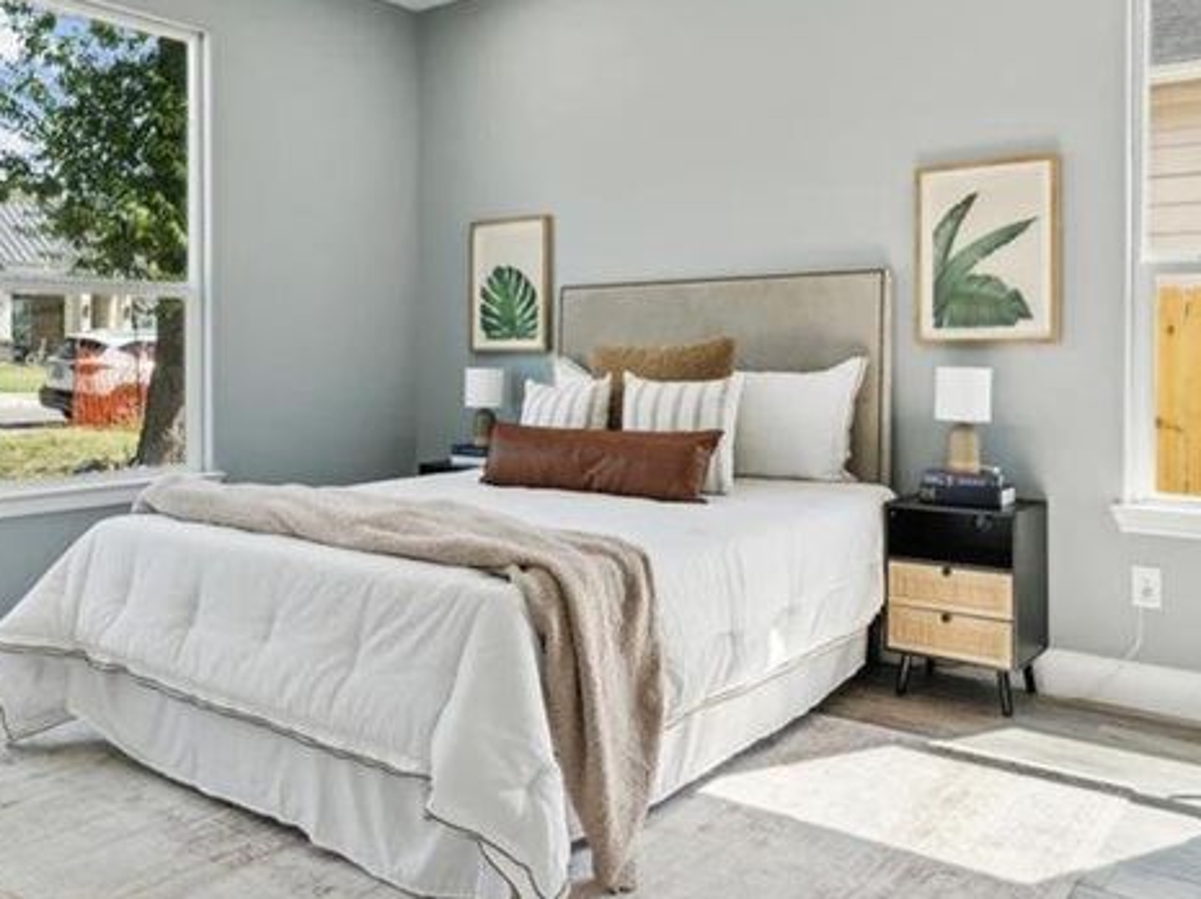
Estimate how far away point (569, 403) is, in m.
4.918
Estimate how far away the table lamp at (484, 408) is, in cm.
580.5
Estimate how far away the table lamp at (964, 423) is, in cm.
430.9
